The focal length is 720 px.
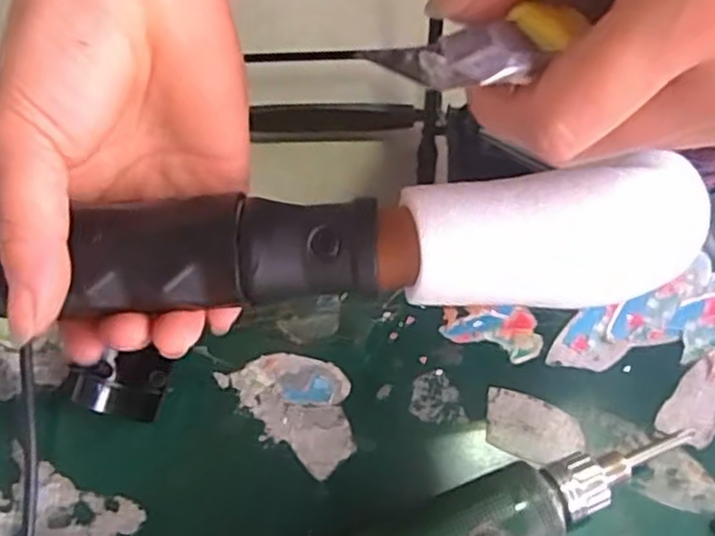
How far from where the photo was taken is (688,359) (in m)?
0.325

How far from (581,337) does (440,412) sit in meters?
0.075

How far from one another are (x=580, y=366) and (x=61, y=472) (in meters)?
0.241

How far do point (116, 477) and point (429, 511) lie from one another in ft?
0.468

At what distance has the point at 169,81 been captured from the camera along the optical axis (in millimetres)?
237

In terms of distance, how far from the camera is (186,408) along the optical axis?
328 millimetres

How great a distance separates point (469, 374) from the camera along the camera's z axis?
1.082ft

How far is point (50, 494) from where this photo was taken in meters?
0.313

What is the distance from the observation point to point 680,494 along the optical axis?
304 millimetres

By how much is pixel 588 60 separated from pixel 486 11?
0.121 feet

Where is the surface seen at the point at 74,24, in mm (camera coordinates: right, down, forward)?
(-78, -65, 213)

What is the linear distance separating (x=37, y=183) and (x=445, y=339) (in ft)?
0.619

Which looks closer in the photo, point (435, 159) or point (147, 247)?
point (147, 247)

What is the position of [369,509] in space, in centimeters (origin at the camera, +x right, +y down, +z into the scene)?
(0.5, 10.7, 30.6)

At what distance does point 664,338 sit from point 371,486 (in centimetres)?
15.1

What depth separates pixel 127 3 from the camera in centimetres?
21.9

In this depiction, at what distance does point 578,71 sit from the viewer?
178 millimetres

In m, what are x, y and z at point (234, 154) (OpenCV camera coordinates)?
(-0.043, -0.037, 0.261)

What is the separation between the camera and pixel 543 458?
31.3 cm
